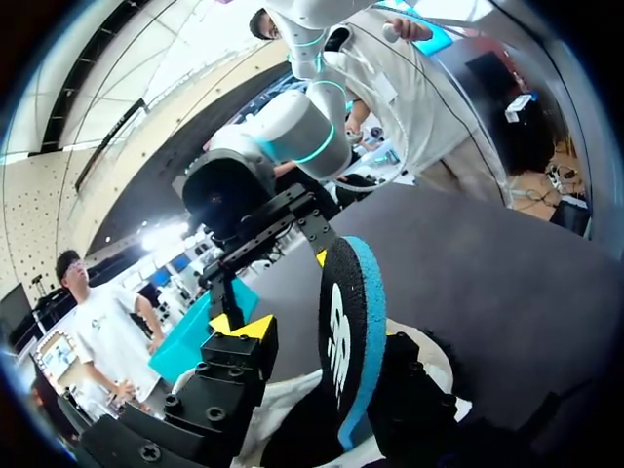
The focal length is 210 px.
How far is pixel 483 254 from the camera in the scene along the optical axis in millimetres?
199

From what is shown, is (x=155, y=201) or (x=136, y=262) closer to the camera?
(x=136, y=262)

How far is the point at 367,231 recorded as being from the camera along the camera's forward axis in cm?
53.8

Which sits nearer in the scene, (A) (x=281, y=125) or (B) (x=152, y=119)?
(A) (x=281, y=125)

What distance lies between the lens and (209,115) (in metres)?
4.657

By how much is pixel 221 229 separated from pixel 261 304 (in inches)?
20.10

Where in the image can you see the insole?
[349,336]

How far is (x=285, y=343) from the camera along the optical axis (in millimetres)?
361

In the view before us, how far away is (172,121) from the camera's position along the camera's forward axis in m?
3.993

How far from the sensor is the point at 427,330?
0.189m

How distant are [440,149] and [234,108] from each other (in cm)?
633.6

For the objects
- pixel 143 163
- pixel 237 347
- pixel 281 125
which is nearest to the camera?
pixel 237 347

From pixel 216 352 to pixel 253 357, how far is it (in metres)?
0.015

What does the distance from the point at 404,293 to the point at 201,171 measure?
28.5 centimetres

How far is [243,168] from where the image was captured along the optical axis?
0.159 meters

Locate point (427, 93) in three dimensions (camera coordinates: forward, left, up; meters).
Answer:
(0.459, -0.376, 0.467)

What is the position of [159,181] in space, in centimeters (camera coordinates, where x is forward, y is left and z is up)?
(505.8, 475.6, 179.0)

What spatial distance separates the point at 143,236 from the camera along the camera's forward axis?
16.755 ft
